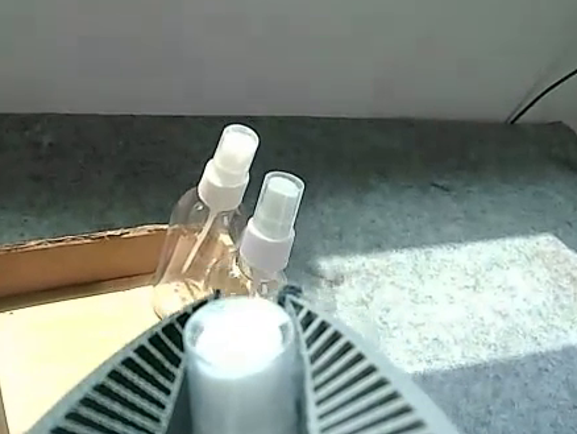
Please tell me the depth of the spot at (67,85) as seen from the camera. A rough figure will do.
The camera is separated from the spot at (67,85) by 43 centimeters.
Which would the camera see as farther away: the spot at (266,168) or the spot at (439,360)?
When the spot at (266,168) and the spot at (439,360) are compared by camera distance, the farther is the spot at (266,168).
Estimate, in the real 3D scene, the distance from the spot at (538,272) to the spot at (441,263). A rough figure will do.
Taking depth into account, the spot at (538,272) and the spot at (441,263) are 9 centimeters apart.
